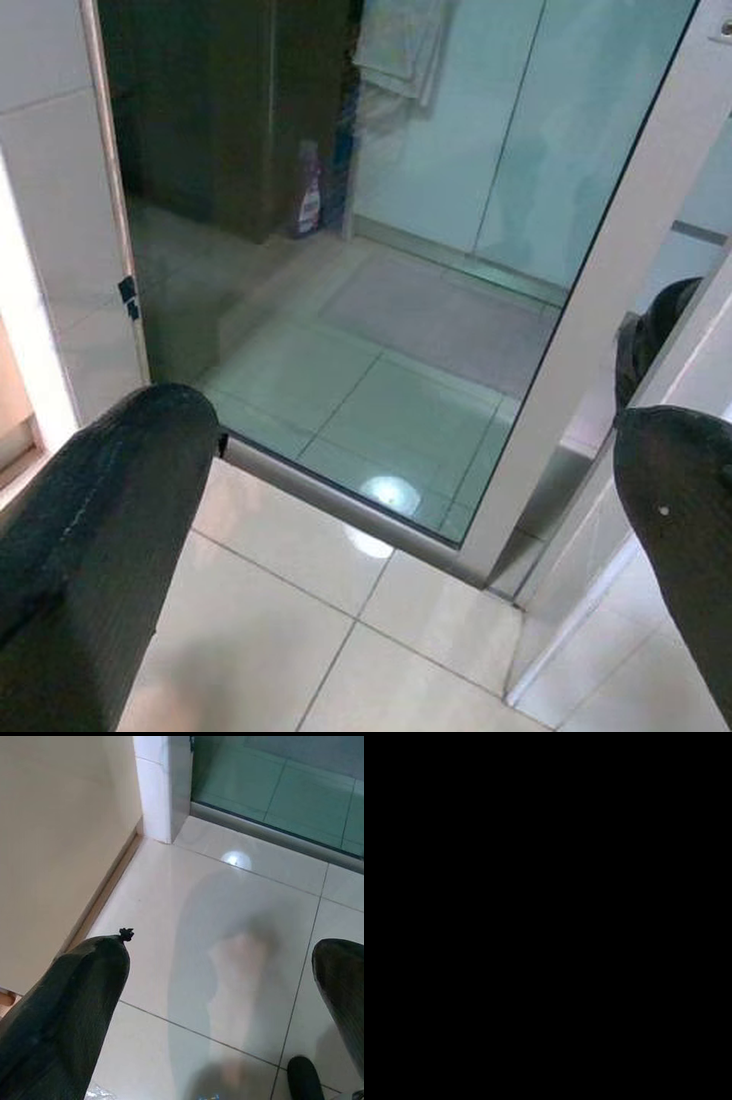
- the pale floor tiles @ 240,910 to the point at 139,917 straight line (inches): 10.6
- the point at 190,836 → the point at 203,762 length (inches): 8.4
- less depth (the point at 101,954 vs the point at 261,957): point at 101,954
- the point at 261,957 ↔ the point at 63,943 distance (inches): 18.5
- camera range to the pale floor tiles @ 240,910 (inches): 32.2
